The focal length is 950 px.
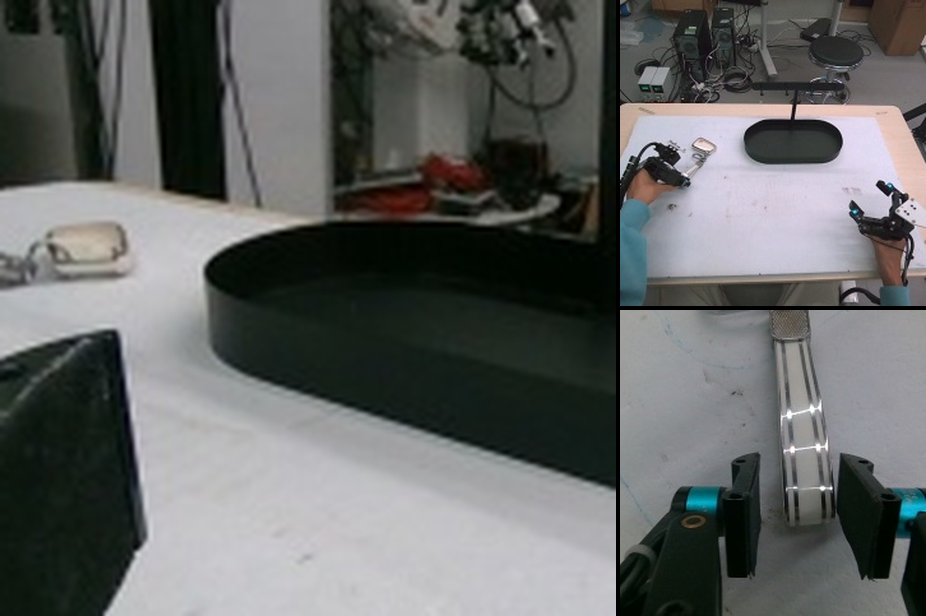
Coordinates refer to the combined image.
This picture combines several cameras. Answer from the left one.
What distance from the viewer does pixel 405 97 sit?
341.1 cm

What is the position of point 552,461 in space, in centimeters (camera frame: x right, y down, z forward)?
(7.5, 4.7, 27.9)

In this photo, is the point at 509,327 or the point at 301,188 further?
the point at 301,188

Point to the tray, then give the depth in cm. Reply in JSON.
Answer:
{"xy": [578, 348], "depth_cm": 37.9}

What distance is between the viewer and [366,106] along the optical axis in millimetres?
3447

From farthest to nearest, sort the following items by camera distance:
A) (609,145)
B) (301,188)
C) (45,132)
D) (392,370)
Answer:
(301,188)
(45,132)
(609,145)
(392,370)

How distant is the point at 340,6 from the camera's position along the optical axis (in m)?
3.178

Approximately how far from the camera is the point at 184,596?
233mm

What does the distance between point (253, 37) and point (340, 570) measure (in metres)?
2.351

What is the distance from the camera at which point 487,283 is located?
0.455 metres

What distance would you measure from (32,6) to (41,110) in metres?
0.240

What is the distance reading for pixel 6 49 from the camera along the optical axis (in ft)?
8.053

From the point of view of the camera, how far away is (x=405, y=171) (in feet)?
11.414

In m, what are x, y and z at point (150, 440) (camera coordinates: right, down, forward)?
(-0.049, 0.043, 0.317)

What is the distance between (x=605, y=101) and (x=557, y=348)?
0.103 m

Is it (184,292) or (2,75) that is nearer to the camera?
(184,292)

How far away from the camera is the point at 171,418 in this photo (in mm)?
334

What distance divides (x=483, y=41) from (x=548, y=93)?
39.8cm
